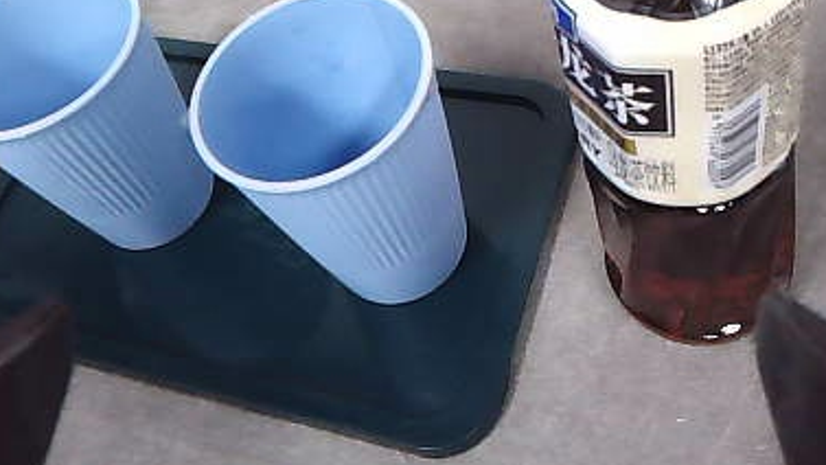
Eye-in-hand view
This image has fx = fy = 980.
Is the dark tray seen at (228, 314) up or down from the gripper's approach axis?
down
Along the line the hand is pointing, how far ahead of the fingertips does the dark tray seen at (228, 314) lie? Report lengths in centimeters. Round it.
24 cm
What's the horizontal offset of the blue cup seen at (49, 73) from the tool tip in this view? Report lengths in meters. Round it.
left: 0.15 m
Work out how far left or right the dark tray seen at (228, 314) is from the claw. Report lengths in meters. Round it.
left: 0.08 m
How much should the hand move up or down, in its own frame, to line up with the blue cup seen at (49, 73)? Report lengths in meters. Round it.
down: 0.07 m
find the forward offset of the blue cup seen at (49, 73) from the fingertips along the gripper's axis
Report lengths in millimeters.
280 mm
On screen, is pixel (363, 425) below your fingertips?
yes
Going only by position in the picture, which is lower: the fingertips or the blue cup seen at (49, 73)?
the fingertips
